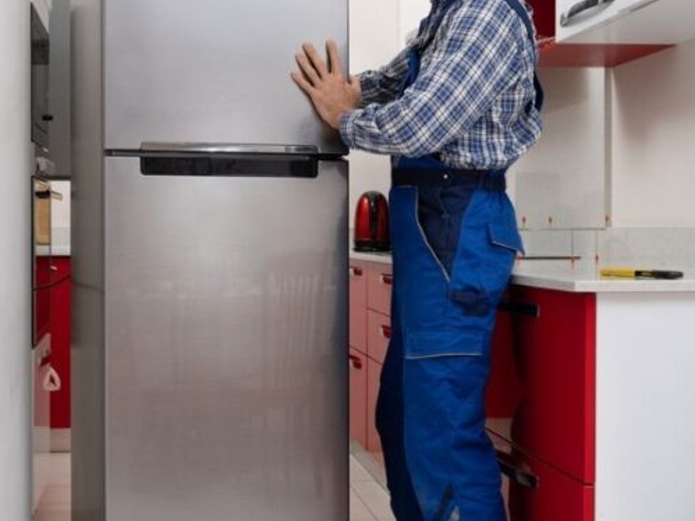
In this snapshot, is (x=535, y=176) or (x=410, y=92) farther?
(x=535, y=176)

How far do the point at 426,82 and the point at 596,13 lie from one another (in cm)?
74

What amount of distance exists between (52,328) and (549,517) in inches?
103

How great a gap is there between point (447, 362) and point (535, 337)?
21 cm

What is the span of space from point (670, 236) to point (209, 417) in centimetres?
130

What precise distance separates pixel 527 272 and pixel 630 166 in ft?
2.76

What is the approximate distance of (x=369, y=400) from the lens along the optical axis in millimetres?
4208

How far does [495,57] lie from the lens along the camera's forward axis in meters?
2.30

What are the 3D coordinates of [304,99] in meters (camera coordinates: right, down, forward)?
(-0.09, -0.35, 2.49)

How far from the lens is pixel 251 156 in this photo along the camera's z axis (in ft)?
8.06

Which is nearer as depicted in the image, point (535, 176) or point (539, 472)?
point (539, 472)

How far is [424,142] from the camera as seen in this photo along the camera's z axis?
89.3 inches

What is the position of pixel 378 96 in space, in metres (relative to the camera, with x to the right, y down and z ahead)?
(0.07, -0.39, 2.71)

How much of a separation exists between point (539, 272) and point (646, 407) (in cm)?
62

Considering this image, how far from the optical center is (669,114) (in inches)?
121

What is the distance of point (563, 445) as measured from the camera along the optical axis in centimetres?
224

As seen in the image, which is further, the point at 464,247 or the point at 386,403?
the point at 386,403

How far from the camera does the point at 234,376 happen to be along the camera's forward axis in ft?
8.06

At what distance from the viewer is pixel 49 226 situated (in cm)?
354

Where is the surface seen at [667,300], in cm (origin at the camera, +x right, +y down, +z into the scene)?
(61, 8, 219)

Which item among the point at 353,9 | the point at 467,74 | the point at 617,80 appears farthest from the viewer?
the point at 353,9

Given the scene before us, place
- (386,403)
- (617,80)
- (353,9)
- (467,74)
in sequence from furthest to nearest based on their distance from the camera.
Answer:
(353,9) → (617,80) → (386,403) → (467,74)

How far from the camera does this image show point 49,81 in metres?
2.85
